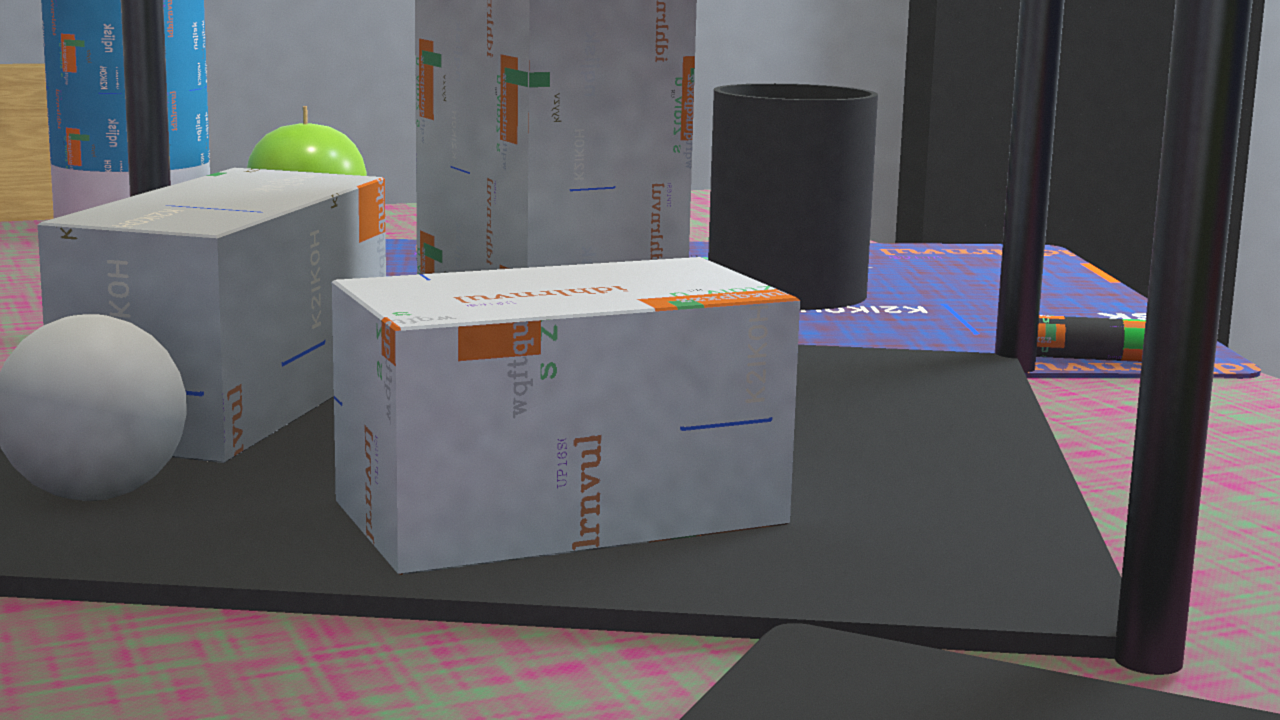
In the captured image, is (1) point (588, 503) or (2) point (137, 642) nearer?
(2) point (137, 642)

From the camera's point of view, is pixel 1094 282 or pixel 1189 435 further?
pixel 1094 282

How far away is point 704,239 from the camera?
41.69 inches

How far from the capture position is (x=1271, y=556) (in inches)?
21.86

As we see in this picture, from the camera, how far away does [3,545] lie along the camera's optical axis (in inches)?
20.27

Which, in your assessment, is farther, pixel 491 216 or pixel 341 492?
pixel 491 216

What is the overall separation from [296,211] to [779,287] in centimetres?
30.2

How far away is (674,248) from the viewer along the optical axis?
0.635m

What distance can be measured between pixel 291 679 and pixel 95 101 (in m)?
0.614

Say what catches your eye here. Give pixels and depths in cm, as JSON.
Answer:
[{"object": "battery", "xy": [1090, 338], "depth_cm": 77.5}, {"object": "mug", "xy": [794, 188], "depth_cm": 85.3}]

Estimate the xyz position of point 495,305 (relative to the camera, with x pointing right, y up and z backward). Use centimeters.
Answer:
(-4.1, 1.5, -51.1)

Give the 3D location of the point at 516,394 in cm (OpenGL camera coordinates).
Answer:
(-3.4, -1.0, -50.0)

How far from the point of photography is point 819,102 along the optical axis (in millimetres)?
844

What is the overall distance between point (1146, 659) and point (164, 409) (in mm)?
289

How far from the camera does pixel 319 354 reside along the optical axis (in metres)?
0.658

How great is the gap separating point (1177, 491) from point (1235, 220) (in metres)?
2.908

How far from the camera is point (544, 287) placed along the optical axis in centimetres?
53.6

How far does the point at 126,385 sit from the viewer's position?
53.0 centimetres
